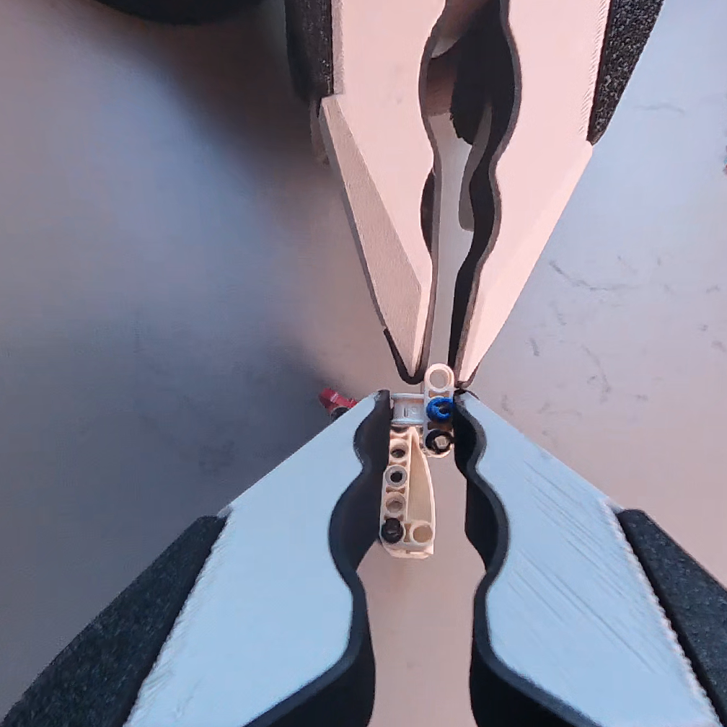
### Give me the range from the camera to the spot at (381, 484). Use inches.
6.1

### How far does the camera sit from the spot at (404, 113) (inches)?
5.5

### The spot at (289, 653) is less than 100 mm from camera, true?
Yes.

